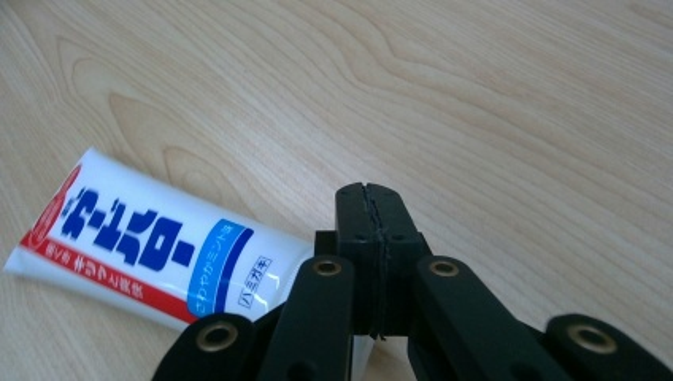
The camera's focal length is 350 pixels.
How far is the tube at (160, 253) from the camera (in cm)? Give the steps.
True size ≈ 4.7 cm
Edges: (135, 313), (186, 195)
Apparent size = √((186 - 135)² + (313 - 195)²) = 129 px
Depth = focal length × true size / apparent size = 350 × 4.7 / 129 = 12.8 cm
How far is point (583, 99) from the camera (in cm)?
16.0
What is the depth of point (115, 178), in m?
0.139
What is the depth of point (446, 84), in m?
0.171
